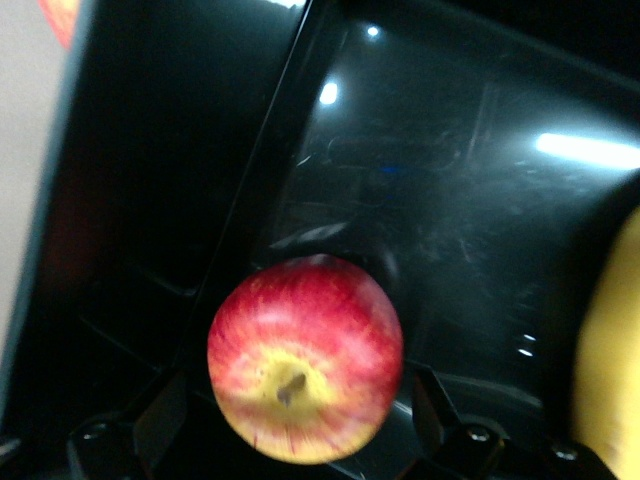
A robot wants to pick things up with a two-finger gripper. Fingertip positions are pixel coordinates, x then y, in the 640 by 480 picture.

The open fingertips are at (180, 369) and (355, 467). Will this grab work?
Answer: No

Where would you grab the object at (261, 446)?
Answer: [[209, 287], [417, 393]]

